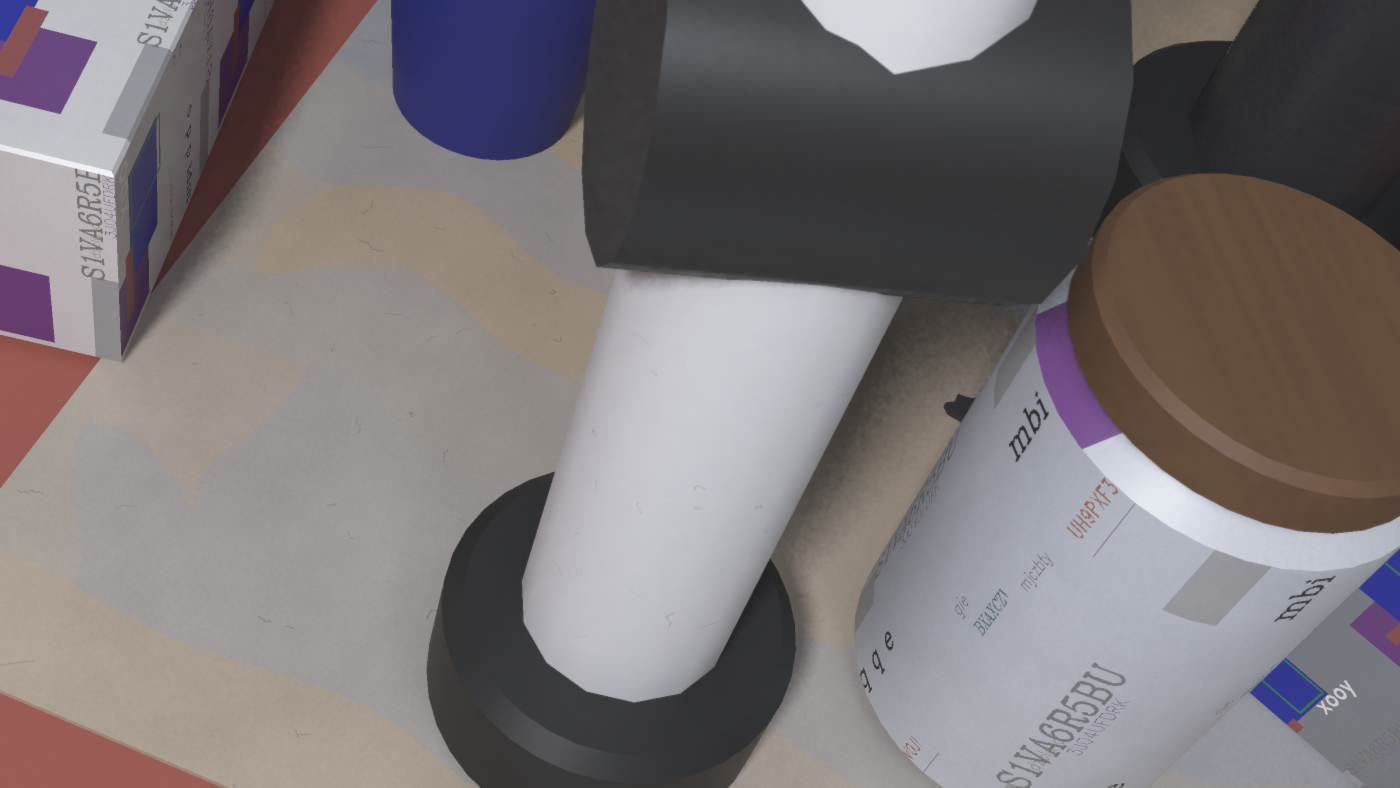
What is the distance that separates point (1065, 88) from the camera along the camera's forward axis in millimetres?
217

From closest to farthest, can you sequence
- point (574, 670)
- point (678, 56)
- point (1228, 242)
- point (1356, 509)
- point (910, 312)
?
1. point (678, 56)
2. point (1356, 509)
3. point (1228, 242)
4. point (574, 670)
5. point (910, 312)

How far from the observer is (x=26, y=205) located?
0.36 m

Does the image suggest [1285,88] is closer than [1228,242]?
No

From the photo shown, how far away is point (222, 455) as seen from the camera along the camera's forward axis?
39.0 centimetres

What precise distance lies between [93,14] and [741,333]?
0.20 meters

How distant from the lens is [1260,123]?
464 millimetres

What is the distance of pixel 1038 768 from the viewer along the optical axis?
35.7cm

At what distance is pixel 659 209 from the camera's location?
8.46 inches

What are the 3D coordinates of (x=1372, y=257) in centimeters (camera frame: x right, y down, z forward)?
(12.6, -2.5, 31.8)

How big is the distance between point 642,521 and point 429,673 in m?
0.09

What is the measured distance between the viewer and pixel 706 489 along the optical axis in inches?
11.02

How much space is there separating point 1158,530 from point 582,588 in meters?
0.10

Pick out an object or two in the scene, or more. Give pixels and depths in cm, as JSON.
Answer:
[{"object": "jar", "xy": [1146, 494], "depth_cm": 29.3}]

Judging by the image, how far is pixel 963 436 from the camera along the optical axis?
0.34 metres

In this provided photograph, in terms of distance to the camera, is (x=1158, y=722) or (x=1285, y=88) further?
(x=1285, y=88)

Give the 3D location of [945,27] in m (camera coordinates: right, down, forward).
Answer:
(0.030, -0.045, 0.209)

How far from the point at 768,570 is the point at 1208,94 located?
217 mm
